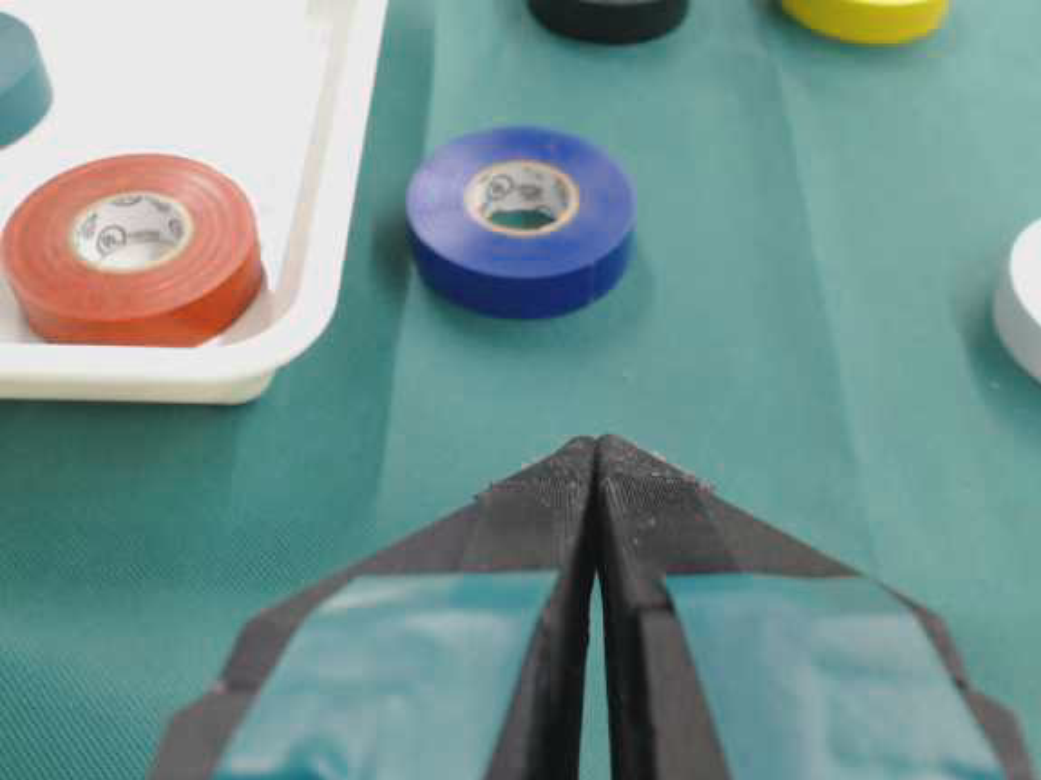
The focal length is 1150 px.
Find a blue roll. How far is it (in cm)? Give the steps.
Location: (520, 212)
Edge pixels: (410, 222), (634, 222)
Size in the image = 634 - 410 = 224 px
True size ≈ 7.2 cm
Depth = focal length · true size / size in the image = 1150 · 7.2 / 224 = 37.0 cm
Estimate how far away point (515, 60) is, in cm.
45.5
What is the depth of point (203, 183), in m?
0.358
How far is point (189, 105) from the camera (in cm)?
42.1
